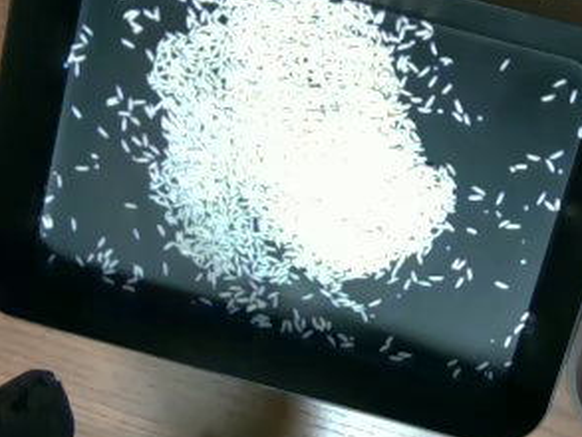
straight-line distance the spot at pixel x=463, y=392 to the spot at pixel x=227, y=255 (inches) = 5.4
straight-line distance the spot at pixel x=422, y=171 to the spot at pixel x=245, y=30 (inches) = 4.2
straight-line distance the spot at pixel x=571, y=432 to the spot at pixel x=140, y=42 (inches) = 11.4
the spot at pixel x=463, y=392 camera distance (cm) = 32.1
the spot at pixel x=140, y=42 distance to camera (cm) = 31.2
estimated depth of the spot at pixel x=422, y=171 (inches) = 12.0
